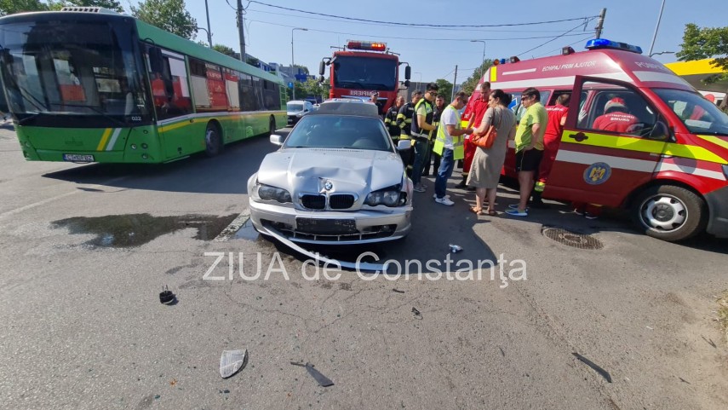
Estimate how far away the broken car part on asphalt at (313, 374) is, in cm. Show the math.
Edge pixels: (290, 361), (333, 385)
Physical size ≈ 31.3 cm
Size in pixels = √((333 - 290)² + (385 - 361)²) = 49 px
Focal length ≈ 320 px
Depth = focal length × physical size / size in pixels = 320 × 31.3 / 49 = 204.4 cm
